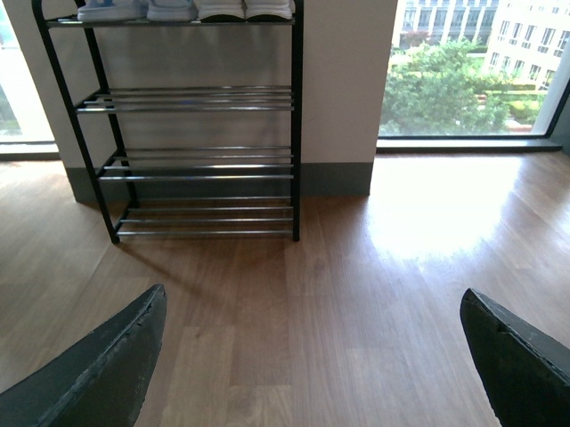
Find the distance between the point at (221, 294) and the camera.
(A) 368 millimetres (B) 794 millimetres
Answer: B
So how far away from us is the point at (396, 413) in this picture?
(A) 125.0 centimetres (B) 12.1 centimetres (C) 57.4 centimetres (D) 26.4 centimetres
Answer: C
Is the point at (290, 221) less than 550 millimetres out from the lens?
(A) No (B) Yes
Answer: A
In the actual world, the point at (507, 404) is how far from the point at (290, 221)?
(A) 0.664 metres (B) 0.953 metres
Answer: B
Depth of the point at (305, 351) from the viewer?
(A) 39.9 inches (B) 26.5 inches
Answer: B
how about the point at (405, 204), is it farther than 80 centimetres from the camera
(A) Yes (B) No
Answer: A
